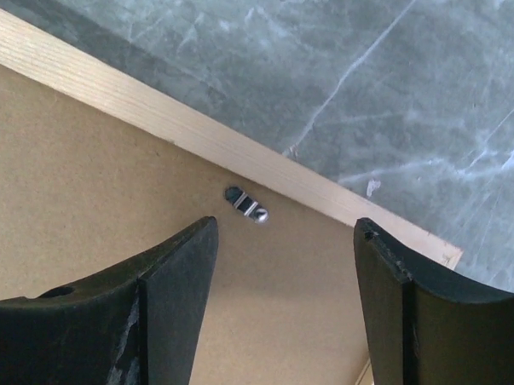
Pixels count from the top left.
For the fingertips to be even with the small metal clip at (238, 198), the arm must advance 0.6 inches.
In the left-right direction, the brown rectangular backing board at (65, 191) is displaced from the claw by 3.2 inches left.
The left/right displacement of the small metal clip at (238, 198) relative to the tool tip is 0.8 inches left.
